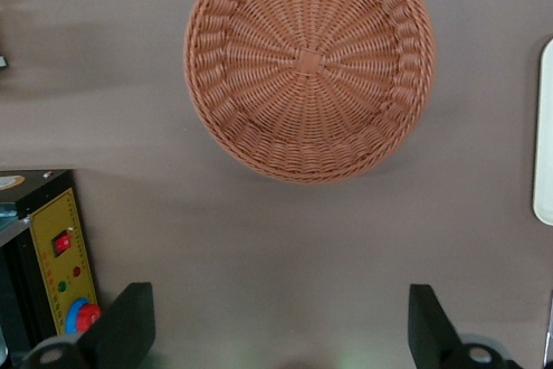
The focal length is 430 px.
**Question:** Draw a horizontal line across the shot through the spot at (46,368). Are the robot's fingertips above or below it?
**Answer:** above

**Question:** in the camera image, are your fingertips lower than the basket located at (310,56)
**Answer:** yes

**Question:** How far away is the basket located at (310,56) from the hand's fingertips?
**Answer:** 16.5 inches

